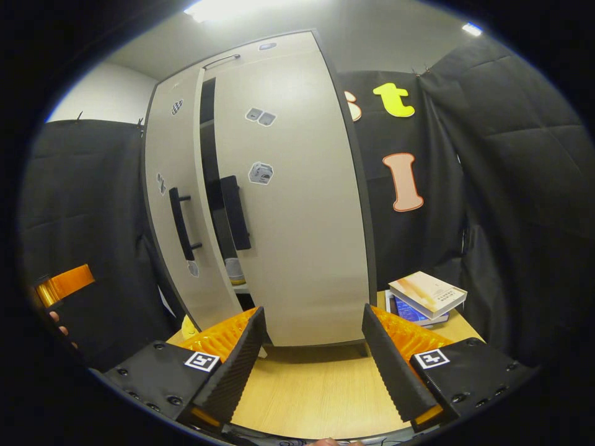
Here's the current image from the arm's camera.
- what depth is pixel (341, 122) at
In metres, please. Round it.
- About 0.30 metres from the camera.
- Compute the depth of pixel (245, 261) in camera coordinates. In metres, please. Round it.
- It's roughly 0.35 metres from the lens.
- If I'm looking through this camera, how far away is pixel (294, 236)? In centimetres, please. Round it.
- 34 centimetres, roughly.
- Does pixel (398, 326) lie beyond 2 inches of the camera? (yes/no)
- Yes
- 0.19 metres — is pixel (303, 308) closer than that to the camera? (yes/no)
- No
